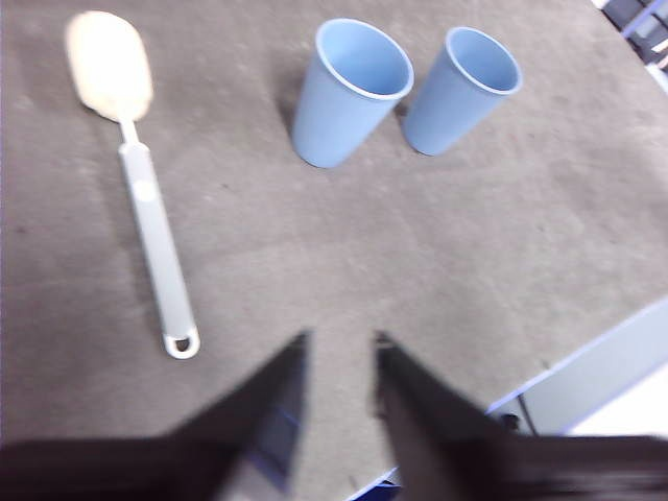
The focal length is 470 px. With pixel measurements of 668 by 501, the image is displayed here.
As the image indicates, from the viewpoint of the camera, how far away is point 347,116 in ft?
1.25

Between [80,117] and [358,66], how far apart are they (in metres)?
0.23

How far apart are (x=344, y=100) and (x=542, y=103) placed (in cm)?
41.9

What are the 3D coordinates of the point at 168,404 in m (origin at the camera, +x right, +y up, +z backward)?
(-0.109, -0.097, -0.300)

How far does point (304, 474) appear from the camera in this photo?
31.3cm

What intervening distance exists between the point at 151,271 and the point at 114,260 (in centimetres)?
2.9

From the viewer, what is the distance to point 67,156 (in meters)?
0.36

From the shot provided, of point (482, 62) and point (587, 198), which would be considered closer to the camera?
point (482, 62)

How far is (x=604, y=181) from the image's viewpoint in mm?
635

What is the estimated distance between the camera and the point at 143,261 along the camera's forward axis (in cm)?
33.9

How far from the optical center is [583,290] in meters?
0.51

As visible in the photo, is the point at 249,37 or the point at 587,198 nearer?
the point at 249,37

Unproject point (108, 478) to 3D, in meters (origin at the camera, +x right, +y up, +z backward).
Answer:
(-0.026, -0.025, -0.052)

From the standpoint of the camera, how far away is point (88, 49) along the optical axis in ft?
1.14

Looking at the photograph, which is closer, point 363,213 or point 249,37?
point 363,213

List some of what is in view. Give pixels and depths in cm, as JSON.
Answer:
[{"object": "brush", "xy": [137, 172], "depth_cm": 35.2}]

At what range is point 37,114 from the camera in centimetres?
36.3

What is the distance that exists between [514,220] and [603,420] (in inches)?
8.56
